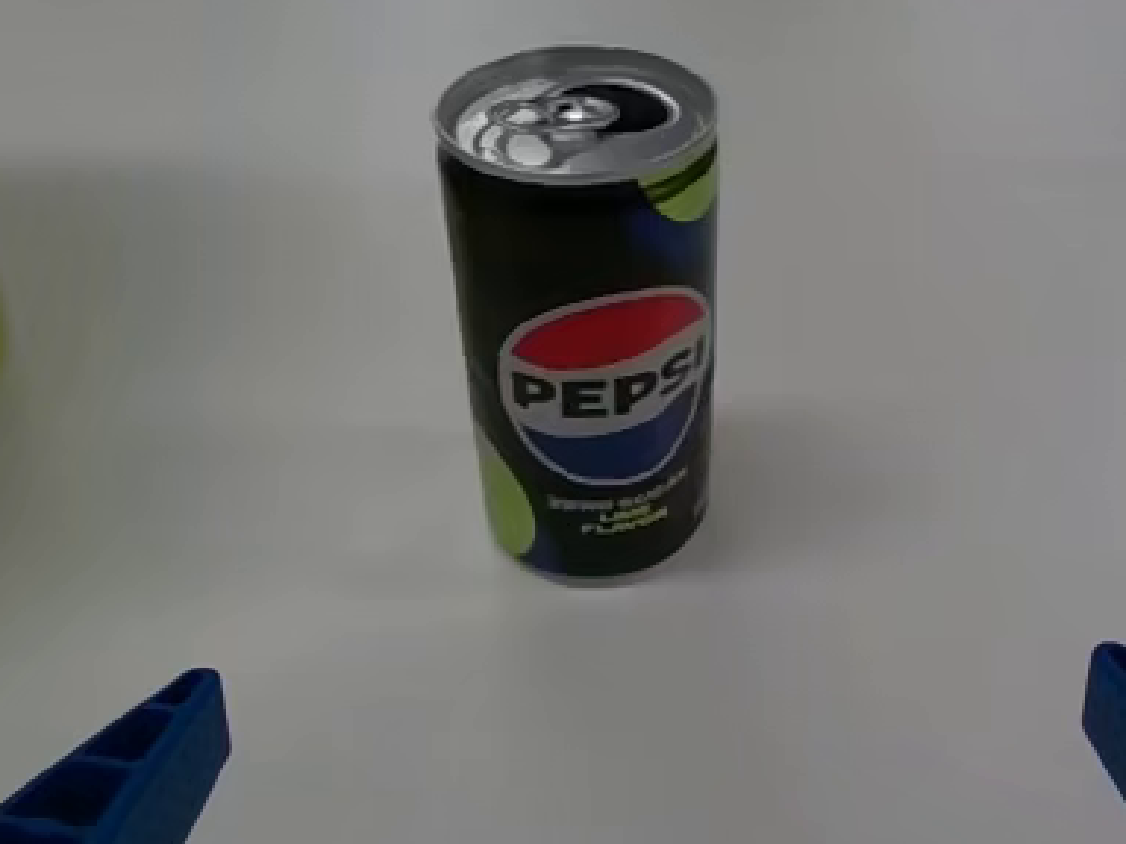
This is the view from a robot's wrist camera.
> How wide is the can from the gripper's point of view? (Unit: cm)
4.8 centimetres
> Please, the length of the can? (Unit: cm)
11.1 centimetres
